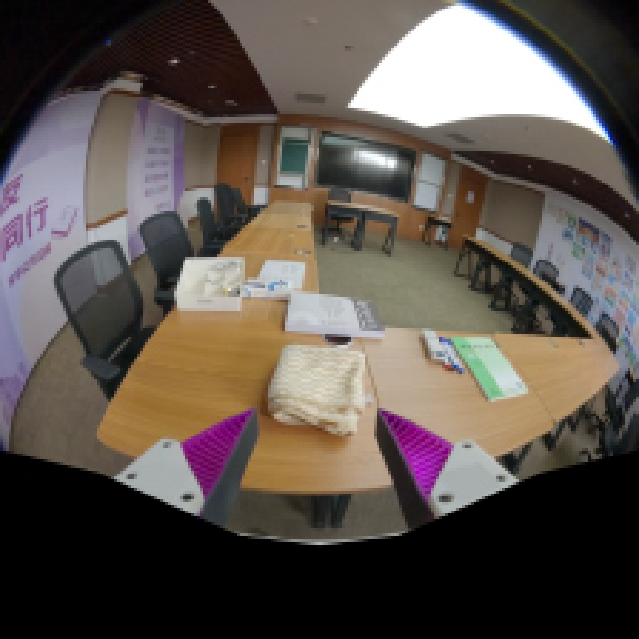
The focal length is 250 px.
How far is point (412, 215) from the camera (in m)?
5.78
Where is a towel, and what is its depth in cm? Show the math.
Location: (309, 383)
Opposite edges: (272, 385), (363, 395)
Size in pixels = sqrt((363 - 272)**2 + (395 - 385)**2) = 92 px
Real size ~ 17.2 cm
Distance = focal length * real size / size in pixels = 250 * 17.2 / 92 = 46.7 cm
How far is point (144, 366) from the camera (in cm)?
48.4
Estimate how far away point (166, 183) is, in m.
3.15
